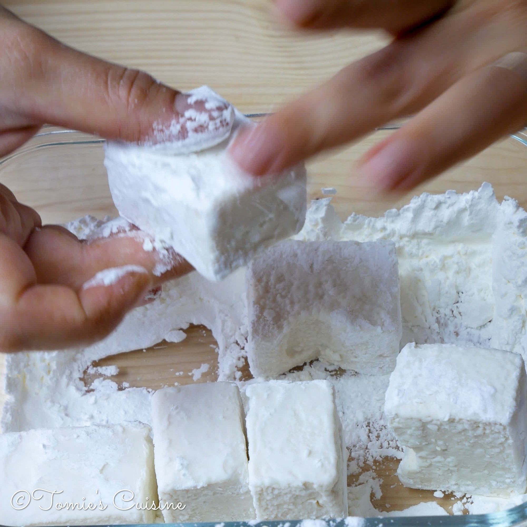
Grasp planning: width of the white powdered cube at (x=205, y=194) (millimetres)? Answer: 40 millimetres
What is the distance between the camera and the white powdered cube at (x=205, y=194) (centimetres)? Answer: 21.4 centimetres
